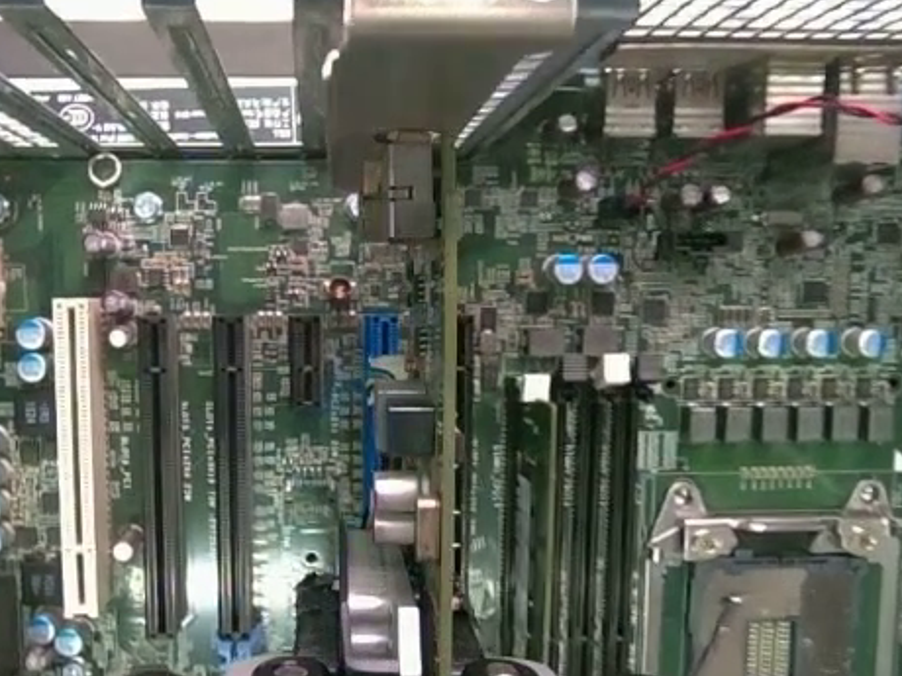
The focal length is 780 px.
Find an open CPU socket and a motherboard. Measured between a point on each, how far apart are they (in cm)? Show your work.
Open CPU socket: pixel (771, 627), depth ~ 22.5 cm
Motherboard: pixel (300, 226), depth ~ 21.0 cm
Gap across the image ~ 18.0 cm
Depth gap = 22.5 - 21.0 = 1.5 cm
Distance = sqrt(gap across the image**2 + depth gap**2) = sqrt(18.0**2 + 1.5**2) = 18.1 cm
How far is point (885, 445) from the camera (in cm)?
22.2
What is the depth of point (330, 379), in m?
0.217
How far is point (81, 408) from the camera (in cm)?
20.3
